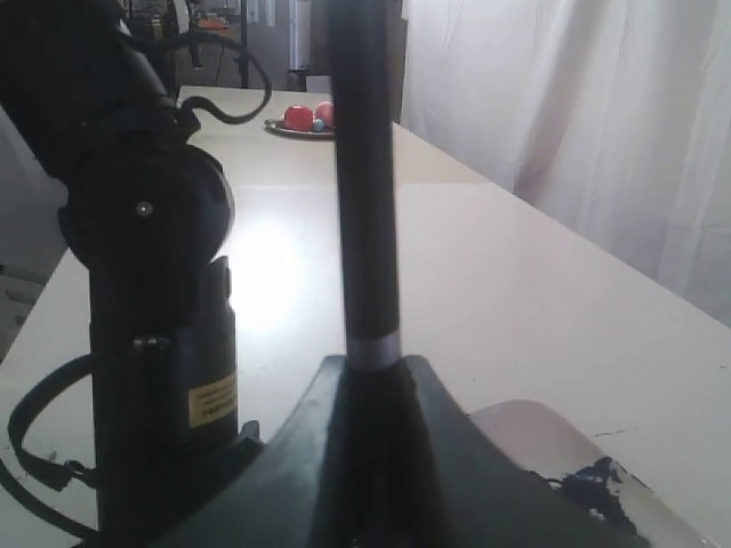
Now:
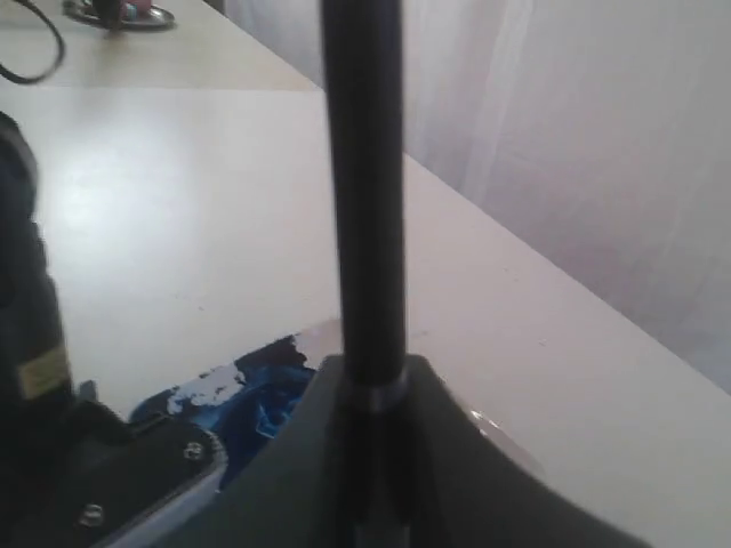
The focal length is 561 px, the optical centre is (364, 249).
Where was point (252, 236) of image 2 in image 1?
[420, 316]
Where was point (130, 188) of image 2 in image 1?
[308, 267]
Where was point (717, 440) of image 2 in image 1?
out of view
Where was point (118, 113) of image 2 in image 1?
[302, 205]
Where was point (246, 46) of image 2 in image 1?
[419, 149]
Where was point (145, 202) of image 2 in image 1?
[320, 280]
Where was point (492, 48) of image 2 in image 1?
[689, 125]
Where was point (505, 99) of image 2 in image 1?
[708, 178]
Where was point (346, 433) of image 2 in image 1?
on the gripper
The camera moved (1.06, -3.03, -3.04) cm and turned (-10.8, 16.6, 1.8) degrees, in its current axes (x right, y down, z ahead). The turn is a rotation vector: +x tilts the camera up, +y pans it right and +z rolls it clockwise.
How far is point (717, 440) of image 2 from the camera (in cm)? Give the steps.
Match in image 1: out of view, so can't triangulate
Depth by eye ≈ 52.2 cm
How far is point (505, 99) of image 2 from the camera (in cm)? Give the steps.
Match in image 1: (708, 178)
Lens distortion: small
Without the rotation = (708, 178) rotated by (10.8, -16.6, -1.8) degrees = (519, 74)
Parallax in y = 74 − 99 = -25 px
Pixels from centre = 74 − 249 = -175 px
Depth = (focal length × move down − pixels from centre × move ahead) / parallax = (561 × (-3.03) − (-175) × (-3.04)) / (-25) = (-1699.83 − 532) / (-25) = -2231.83 / (-25) = 89.3 cm
